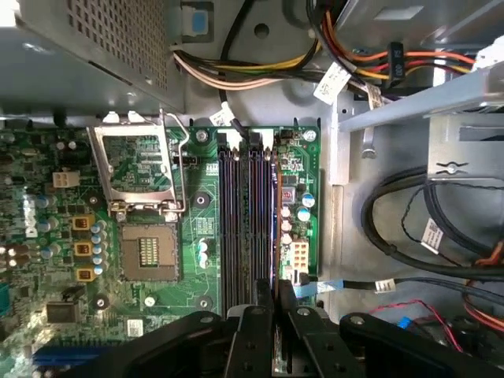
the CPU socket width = 4.0 cm
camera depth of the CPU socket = 21.8 cm
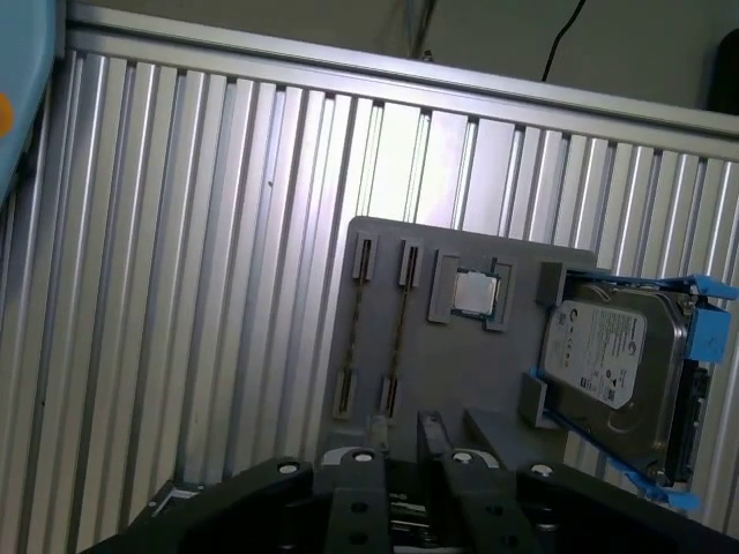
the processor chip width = 3.2 cm
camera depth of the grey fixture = 37.3 cm
